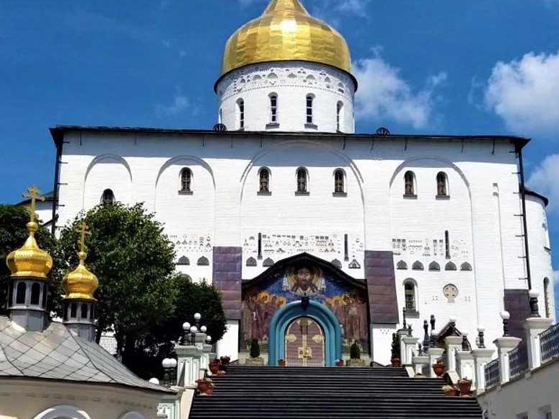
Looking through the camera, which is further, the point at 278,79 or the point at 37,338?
the point at 278,79

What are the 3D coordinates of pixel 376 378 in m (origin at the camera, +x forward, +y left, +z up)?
(26.50, -2.83, -4.90)

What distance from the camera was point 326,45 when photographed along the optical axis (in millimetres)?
48664

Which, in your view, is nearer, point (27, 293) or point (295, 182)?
point (27, 293)

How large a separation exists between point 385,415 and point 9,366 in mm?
10512

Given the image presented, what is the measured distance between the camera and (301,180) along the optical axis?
4361cm

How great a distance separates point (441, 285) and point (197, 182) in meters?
12.4

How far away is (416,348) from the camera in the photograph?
109 feet

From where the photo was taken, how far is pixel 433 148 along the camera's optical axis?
44.2m

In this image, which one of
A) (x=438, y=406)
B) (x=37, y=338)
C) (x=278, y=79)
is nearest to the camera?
(x=37, y=338)

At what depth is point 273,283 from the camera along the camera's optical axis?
39.9m

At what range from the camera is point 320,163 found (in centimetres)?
4394

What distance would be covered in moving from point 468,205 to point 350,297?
310 inches

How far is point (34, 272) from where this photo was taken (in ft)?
60.2

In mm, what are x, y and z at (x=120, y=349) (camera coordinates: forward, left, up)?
(34879, 6048, -5333)

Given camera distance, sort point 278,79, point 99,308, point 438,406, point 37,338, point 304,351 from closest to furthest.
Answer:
point 37,338 → point 438,406 → point 99,308 → point 304,351 → point 278,79

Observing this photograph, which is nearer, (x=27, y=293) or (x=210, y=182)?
(x=27, y=293)

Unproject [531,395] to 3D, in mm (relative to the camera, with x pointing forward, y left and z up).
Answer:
(19342, -5358, -3948)

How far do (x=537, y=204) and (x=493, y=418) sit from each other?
25.8 m

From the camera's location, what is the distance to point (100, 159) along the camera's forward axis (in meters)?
43.3

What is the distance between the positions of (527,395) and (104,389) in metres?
9.33

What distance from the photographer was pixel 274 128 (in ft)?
153

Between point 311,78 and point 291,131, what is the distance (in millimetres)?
4371
